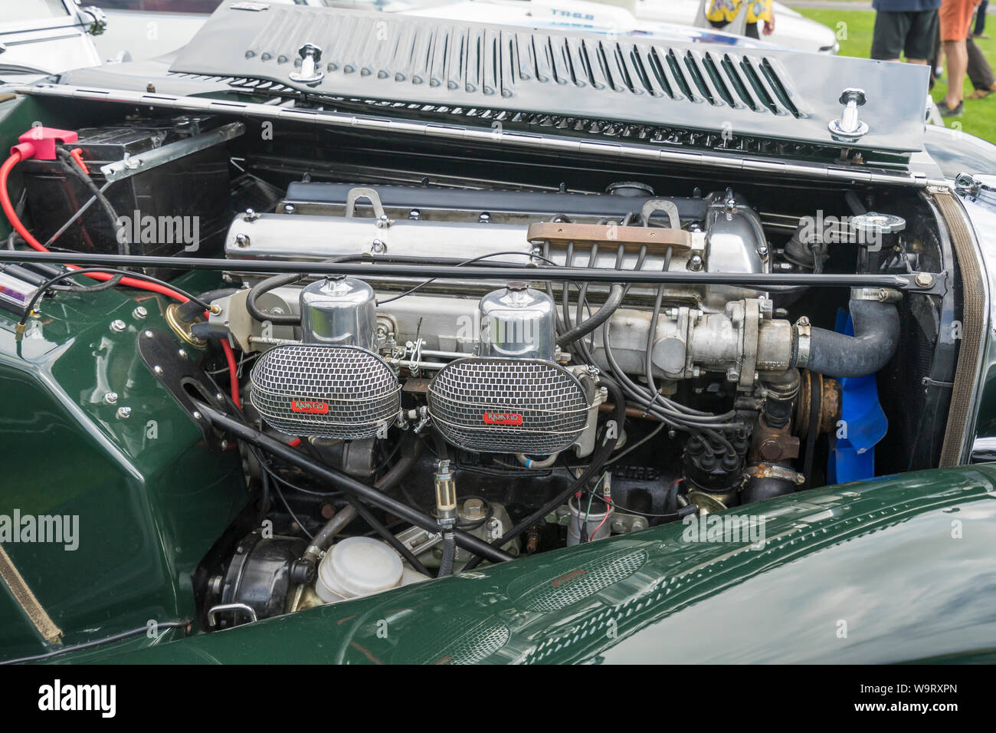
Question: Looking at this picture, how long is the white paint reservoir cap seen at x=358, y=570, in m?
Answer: 0.106 m

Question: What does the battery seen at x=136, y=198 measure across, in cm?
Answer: 26.5 cm

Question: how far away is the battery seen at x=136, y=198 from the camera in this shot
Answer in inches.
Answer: 65.2 in

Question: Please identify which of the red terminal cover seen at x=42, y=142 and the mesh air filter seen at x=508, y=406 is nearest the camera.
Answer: the mesh air filter

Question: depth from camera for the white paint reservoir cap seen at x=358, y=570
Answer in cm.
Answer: 153.7 cm

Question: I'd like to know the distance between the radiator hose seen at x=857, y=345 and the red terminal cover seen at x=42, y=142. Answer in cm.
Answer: 104.7 cm

